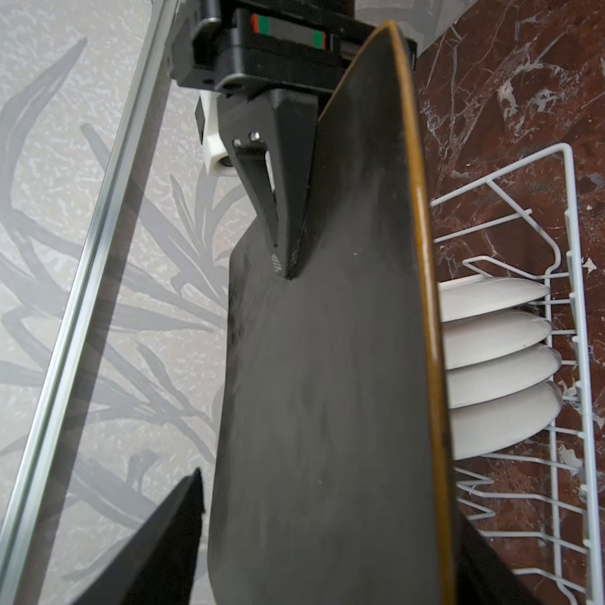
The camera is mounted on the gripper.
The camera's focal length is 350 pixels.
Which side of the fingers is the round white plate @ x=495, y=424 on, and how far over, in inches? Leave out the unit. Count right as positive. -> 4.7
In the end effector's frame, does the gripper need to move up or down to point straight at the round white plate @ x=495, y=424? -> down
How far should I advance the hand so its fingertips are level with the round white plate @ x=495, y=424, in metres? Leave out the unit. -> 0.096
